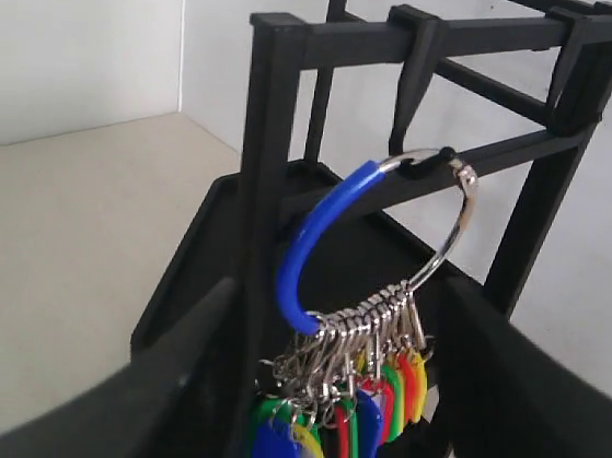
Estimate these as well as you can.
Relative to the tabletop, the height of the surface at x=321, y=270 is 16.8 cm.
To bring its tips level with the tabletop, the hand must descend 33.3 cm.
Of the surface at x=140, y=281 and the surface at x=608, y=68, the surface at x=608, y=68 is higher.
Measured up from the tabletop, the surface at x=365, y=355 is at 24.3 cm.
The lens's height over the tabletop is 41.8 cm.
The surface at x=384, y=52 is 37.3 cm above the tabletop.
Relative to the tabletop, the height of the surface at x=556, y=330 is 5.3 cm.
